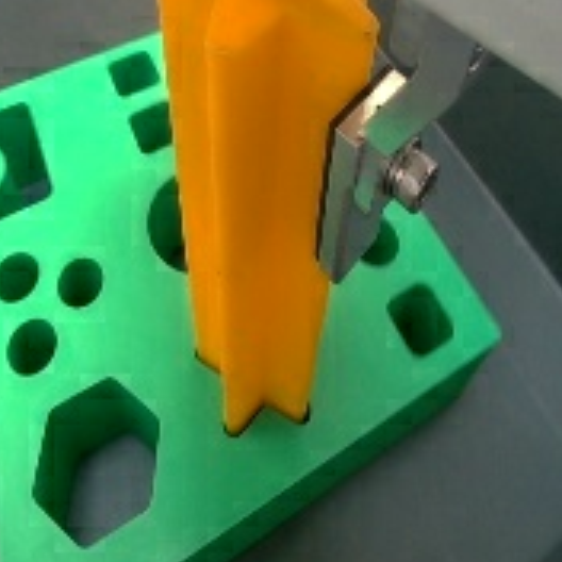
**Question:** Depth of the surface at (250, 20) from the viewer, in inches? Answer in a sentence.
**Answer:** Looking through the camera, the surface at (250, 20) is about 4.3 inches away.

**Question:** Which one is less deep in the scene, the surface at (308, 145) or the board at pixel (266, 502)? Answer in a sentence.
**Answer:** In the depth comparison of the surface at (308, 145) and the board at pixel (266, 502), the closer one is the surface at (308, 145).

**Question:** Identify the one closer to the camera: the peg at pixel (250, 215) or the surface at (413, 183). Answer in a sentence.
**Answer:** Checking the peg at pixel (250, 215) against the surface at (413, 183), the one with less depth is the surface at (413, 183).

**Question:** How far is the surface at (199, 119) from me, looking through this camera, in inches? Answer in a sentence.
**Answer:** The scene depth at the surface at (199, 119) is 5.3 inches.

**Question:** What is the distance between the surface at (250, 20) and the peg at pixel (250, 215), measured point to point, in inches? Answer in a sentence.
**Answer:** The actual distance between the surface at (250, 20) and the peg at pixel (250, 215) is close to 1.7 inches.

